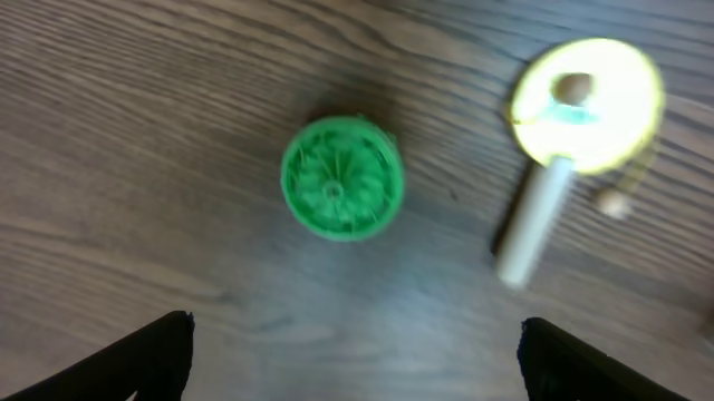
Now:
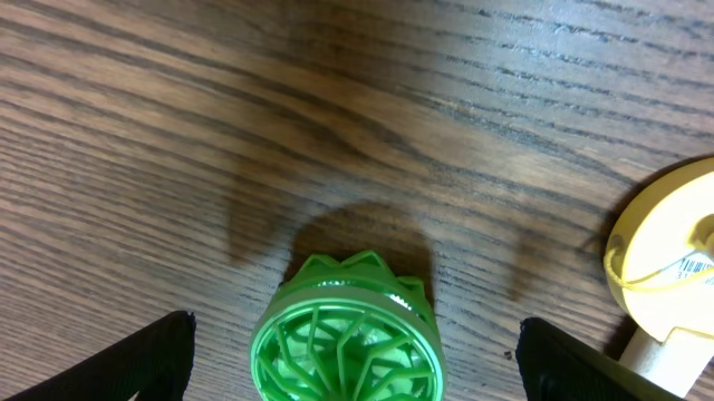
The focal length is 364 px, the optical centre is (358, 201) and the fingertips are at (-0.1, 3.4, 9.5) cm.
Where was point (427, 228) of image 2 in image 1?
[397, 97]
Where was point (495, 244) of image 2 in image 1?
[440, 108]
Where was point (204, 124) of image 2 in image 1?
[258, 27]
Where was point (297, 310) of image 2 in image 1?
[311, 133]
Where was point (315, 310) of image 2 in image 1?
[322, 132]
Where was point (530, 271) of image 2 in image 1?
[463, 127]
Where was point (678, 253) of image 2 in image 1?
[548, 99]
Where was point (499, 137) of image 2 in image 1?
[439, 32]
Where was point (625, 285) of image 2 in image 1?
[516, 121]
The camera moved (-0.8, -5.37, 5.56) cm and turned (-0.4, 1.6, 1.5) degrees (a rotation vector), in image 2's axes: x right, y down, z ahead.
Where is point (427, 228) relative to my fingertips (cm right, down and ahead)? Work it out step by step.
Same point in image 1: (397, 97)
Lens distortion: small
With the camera's turn undone = (397, 97) rotated by (0.4, -1.6, -1.5) degrees = (384, 94)
Shift in y = 94 - 228 = -134 px
Pixels from centre = 94 - 201 = -107 px
Depth = (focal length × move down - pixels from centre × move ahead) / shift = (364 × (-5.37) - (-107) × 5.56) / (-134) = (-1954.68 - (-594.92)) / (-134) = -1359.76 / (-134) = 10.1 cm
Right of the camera = (x - centre x) × depth / focal length = (427 - 358) × 10.1 / 364 = 1.9 cm
Down from the camera = (y - centre y) × depth / focal length = (228 - 201) × 10.1 / 364 = 0.7 cm
Offset = (right, down, depth) - fingertips = (1.9, 0.7, 10.1) - (-0.1, 3.4, 9.5) = (2.0, -2.7, 0.6) cm
Is that point where the fingertips would close? no
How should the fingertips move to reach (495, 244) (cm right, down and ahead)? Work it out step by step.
Same point in image 1: (440, 108)
Lens distortion: small
With the camera's turn undone = (440, 108) rotated by (0.4, -1.6, -1.5) degrees = (427, 104)
Shift in y = 104 - 244 = -140 px
Pixels from centre = 104 - 201 = -97 px
Depth = (focal length × move down - pixels from centre × move ahead) / shift = (364 × (-5.37) - (-97) × 5.56) / (-140) = (-1954.68 - (-539.32)) / (-140) = -1415.36 / (-140) = 10.1 cm
Right of the camera = (x - centre x) × depth / focal length = (495 - 358) × 10.1 / 364 = 3.8 cm
Down from the camera = (y - centre y) × depth / focal length = (244 - 201) × 10.1 / 364 = 1.2 cm
Offset = (right, down, depth) - fingertips = (3.8, 1.2, 10.1) - (-0.1, 3.4, 9.5) = (3.9, -2.2, 0.6) cm
Is that point where the fingertips would close? maybe
